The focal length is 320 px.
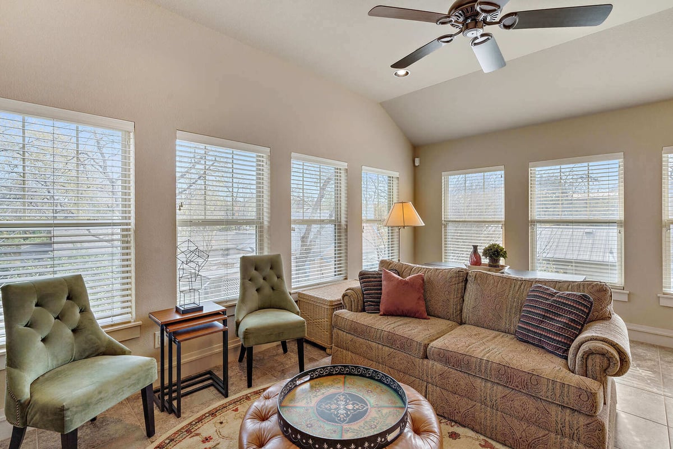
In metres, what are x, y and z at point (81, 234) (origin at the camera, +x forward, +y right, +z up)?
(2.36, -1.88, -0.07)

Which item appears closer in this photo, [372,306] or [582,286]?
[582,286]

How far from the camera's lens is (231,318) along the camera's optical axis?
320cm

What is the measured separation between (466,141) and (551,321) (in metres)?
3.45

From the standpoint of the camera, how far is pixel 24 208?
2.13 m

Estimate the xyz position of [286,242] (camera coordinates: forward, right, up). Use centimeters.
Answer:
(363, -56, -21)

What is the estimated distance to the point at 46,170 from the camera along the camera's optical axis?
87.2 inches

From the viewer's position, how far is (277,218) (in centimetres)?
353

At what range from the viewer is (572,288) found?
235 centimetres

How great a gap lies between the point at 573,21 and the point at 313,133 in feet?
8.54

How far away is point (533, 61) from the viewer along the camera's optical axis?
3396 mm

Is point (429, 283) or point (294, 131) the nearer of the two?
point (429, 283)

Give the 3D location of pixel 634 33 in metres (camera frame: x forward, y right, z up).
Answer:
(2.84, 2.64, 1.69)

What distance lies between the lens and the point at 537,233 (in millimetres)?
4293

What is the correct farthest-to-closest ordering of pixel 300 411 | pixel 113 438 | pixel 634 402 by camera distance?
1. pixel 634 402
2. pixel 113 438
3. pixel 300 411

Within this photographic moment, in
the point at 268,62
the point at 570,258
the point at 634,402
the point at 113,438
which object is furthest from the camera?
the point at 570,258

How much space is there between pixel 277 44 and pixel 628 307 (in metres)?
4.81

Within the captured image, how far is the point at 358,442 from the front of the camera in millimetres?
1270

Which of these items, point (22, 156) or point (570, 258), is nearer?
point (22, 156)

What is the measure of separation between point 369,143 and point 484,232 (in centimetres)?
215

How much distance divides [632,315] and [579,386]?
2.85 metres

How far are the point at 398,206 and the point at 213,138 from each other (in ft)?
7.22

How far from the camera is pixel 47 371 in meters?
1.85
